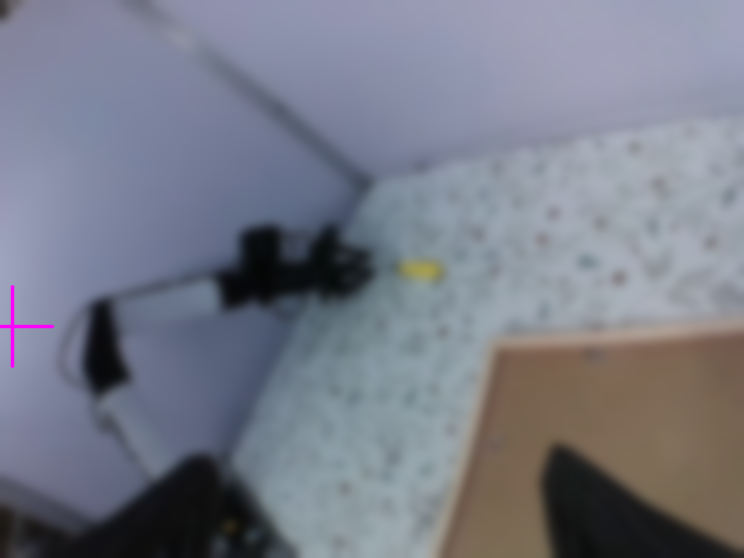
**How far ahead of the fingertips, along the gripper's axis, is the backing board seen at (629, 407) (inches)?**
5.6 inches.

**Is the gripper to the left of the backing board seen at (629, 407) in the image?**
Yes.

